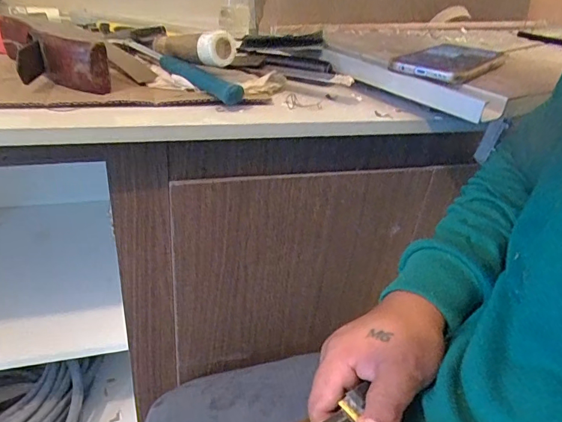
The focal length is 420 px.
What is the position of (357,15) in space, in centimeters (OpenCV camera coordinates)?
(14.3, -36.3, 79.9)

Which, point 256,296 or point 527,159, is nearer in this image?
point 527,159

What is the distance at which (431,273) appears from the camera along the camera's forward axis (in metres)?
0.352

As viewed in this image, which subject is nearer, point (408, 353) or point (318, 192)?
point (408, 353)

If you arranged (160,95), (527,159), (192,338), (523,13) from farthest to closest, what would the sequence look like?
(523,13) > (192,338) > (160,95) > (527,159)

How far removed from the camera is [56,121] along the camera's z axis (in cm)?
39.5

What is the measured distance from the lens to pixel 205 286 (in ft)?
1.672

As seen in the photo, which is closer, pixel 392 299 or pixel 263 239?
pixel 392 299

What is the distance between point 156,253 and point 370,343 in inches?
11.14

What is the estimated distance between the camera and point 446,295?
33.7cm

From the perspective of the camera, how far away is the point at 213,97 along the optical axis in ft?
1.391

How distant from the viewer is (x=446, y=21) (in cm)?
80.2

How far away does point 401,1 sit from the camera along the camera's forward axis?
827mm

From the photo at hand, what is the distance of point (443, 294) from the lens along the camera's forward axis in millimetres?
338

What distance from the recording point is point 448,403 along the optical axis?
0.866 ft

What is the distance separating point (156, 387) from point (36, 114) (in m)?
0.405

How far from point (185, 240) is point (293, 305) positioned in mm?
187

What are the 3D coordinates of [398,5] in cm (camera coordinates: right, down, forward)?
(22.5, -39.5, 82.8)

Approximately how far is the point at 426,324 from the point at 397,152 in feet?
0.804

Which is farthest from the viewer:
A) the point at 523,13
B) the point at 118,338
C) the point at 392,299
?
the point at 523,13

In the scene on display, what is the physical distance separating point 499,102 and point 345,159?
0.533ft

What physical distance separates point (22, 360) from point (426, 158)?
0.641 meters

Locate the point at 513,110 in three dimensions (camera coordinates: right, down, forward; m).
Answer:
(0.222, -0.096, 0.419)
